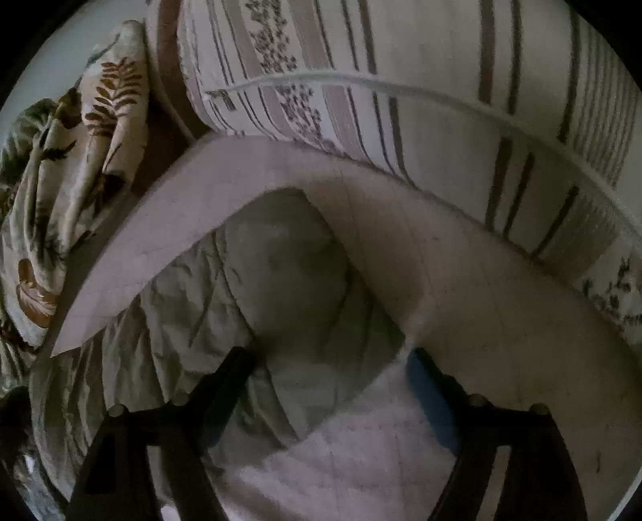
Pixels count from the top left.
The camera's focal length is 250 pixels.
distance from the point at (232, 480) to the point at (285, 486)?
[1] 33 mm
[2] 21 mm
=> [1] 33 mm
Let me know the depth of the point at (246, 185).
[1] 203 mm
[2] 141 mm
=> [1] 203 mm
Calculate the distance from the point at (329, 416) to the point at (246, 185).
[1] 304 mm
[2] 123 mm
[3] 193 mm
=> [3] 193 mm
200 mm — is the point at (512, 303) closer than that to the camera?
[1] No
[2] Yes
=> [2] Yes
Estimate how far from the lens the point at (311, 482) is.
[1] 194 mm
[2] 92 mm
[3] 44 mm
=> [2] 92 mm
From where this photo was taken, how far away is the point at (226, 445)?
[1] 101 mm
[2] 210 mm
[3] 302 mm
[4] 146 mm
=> [1] 101 mm
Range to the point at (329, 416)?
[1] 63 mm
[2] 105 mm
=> [2] 105 mm
